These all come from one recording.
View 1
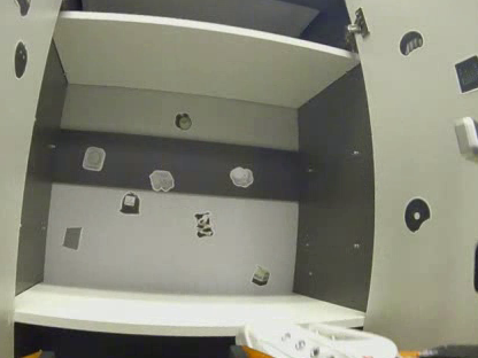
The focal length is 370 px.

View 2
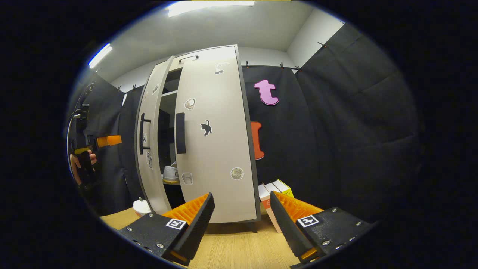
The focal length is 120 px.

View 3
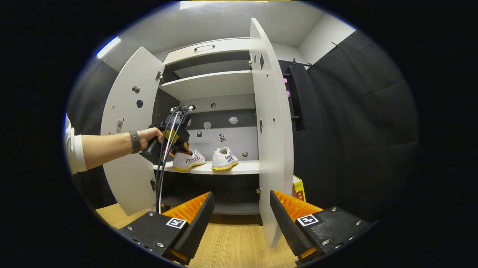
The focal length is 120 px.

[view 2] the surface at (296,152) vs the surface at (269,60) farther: surface at (269,60)
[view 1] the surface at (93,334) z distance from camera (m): 0.59
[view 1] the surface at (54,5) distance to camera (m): 0.41
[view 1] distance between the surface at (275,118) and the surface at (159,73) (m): 0.28
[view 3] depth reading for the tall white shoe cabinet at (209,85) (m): 0.56
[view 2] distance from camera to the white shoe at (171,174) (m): 0.42
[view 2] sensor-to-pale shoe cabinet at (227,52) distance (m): 0.50
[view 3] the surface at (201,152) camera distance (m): 0.70
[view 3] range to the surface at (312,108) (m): 0.85
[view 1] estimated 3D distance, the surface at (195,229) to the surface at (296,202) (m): 0.23
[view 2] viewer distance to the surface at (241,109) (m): 0.44
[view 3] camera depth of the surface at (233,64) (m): 0.58
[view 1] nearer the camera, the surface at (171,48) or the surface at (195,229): surface at (171,48)
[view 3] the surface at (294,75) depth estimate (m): 0.91
